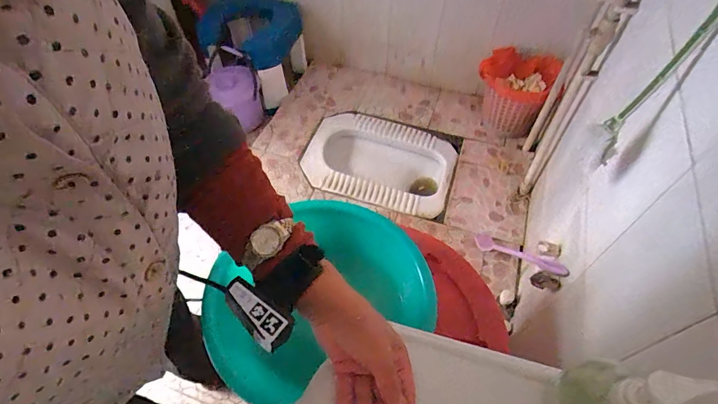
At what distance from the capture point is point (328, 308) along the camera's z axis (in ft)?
1.226

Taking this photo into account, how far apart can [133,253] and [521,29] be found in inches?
67.55

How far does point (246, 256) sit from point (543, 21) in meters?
1.553

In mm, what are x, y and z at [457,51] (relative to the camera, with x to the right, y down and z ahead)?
(442, -673, 1794)

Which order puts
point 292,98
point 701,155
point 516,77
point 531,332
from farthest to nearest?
point 292,98 → point 516,77 → point 531,332 → point 701,155

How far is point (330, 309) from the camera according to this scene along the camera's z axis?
1.222 ft

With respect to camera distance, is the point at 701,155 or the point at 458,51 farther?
the point at 458,51

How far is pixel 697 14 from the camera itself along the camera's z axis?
65.5 cm

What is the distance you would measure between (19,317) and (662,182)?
729 millimetres

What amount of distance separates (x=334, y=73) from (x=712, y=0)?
4.920ft

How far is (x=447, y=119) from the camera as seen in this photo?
180.3cm

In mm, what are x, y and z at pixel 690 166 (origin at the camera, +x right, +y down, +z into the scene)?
(422, -45, 511)

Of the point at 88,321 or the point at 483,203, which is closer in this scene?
the point at 88,321

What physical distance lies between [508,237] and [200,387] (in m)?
1.075

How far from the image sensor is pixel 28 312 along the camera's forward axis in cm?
17.6

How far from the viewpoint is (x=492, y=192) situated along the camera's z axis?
1.506 meters

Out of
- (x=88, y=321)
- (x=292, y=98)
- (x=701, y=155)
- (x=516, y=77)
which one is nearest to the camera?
(x=88, y=321)

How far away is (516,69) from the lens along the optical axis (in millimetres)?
1647

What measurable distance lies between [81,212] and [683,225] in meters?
0.667

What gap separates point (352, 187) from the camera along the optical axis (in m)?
1.520

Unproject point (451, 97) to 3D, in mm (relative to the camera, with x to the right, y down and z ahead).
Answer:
(424, -479, 1839)

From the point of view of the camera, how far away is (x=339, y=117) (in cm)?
171.9

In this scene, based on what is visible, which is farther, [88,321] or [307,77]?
[307,77]
